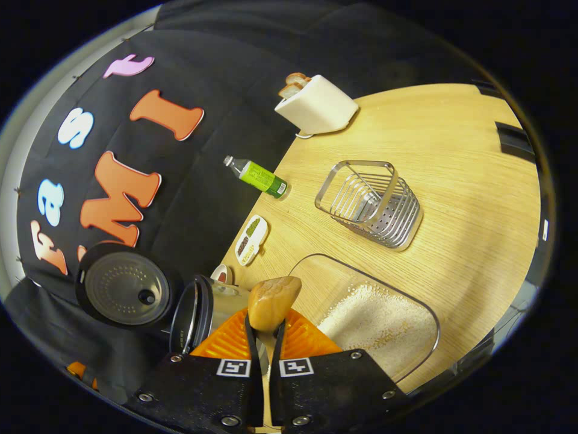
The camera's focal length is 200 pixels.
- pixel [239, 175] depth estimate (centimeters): 49
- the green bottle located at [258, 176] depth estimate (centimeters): 50
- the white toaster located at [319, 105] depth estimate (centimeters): 39
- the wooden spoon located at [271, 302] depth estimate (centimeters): 10
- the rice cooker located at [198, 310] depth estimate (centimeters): 20
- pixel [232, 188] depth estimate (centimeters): 72
